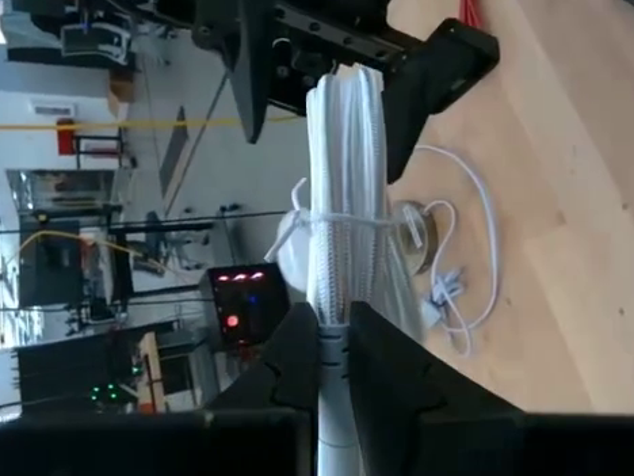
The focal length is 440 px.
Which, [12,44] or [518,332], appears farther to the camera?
[12,44]

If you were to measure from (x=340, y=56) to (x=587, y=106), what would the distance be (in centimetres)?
24.8

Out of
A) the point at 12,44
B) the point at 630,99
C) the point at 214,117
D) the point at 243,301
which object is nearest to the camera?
the point at 630,99

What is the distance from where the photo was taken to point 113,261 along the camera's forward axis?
2.850m

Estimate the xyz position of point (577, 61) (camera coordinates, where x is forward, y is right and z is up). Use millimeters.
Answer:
(386, 221, 150)

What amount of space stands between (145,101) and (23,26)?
4.500 feet

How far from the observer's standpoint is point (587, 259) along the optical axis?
390 mm

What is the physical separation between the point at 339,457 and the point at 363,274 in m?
0.043

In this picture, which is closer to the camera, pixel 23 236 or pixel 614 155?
pixel 614 155

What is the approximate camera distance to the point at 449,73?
230 millimetres

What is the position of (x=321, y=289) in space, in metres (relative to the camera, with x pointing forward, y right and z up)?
(0.104, 0.001, -0.012)

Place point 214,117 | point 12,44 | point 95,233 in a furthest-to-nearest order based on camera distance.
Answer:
point 12,44, point 214,117, point 95,233

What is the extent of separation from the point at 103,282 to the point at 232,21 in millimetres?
3025

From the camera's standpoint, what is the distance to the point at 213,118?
11.820 feet

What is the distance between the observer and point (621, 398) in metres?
0.373

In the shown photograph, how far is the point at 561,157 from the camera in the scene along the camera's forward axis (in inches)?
15.87

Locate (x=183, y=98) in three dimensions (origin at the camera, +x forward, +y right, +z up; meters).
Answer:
(4.146, -1.288, 1.342)

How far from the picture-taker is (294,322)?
9.3 cm

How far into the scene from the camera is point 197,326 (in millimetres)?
2777

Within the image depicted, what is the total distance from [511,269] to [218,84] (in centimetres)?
341.2

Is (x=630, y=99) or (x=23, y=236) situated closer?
(x=630, y=99)

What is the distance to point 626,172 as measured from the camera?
0.361 m

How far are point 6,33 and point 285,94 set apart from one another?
5481 mm
